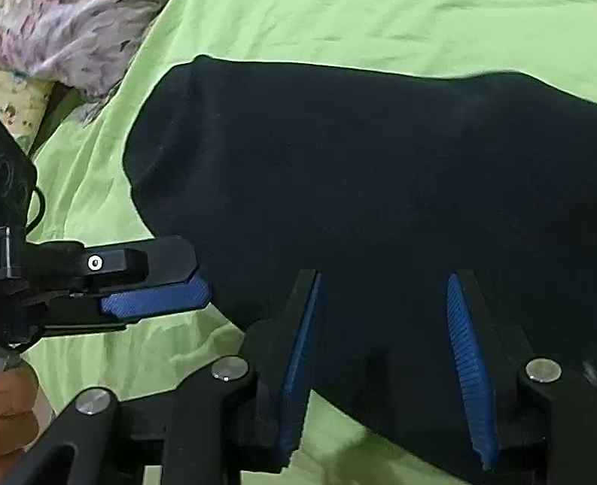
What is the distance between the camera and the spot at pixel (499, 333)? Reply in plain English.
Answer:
The spot at pixel (499, 333) has a depth from the camera of 9.0 cm.
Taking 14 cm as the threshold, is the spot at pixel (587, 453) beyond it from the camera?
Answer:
No.
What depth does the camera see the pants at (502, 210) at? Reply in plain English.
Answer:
Seen from the camera, the pants at (502, 210) lie at a depth of 16.4 cm.
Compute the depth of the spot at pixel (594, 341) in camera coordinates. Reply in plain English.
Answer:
Measured from the camera, the spot at pixel (594, 341) is 13.6 cm away.
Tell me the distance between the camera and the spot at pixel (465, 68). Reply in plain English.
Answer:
From the lens, the spot at pixel (465, 68) is about 20.8 cm away.
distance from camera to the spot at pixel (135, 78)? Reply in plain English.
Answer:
The spot at pixel (135, 78) appears at a camera distance of 43.7 cm.
